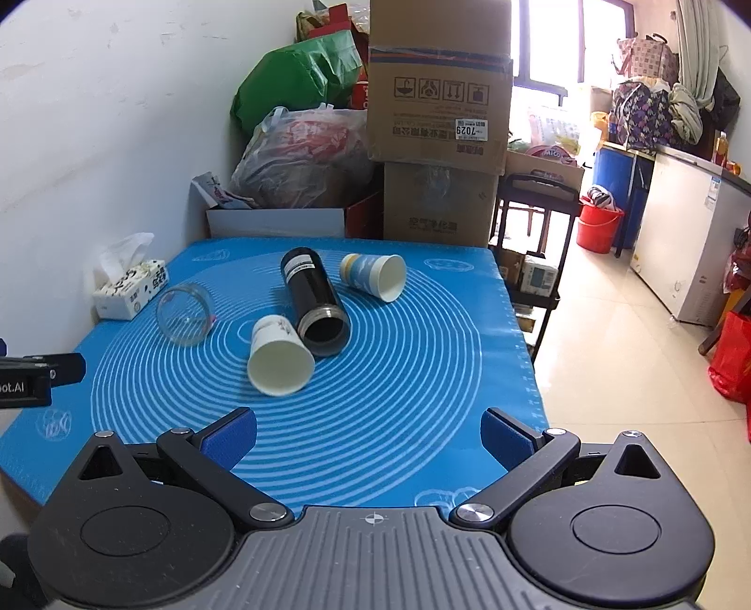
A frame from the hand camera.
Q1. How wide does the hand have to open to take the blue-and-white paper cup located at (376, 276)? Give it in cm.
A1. 6

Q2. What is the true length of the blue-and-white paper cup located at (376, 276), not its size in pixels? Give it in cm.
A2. 10

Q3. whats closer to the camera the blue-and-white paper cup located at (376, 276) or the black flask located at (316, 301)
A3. black flask

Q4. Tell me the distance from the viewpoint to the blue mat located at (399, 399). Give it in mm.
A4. 362

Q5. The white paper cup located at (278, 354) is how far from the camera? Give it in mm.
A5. 344

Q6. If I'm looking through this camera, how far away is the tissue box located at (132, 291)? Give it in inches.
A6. 19

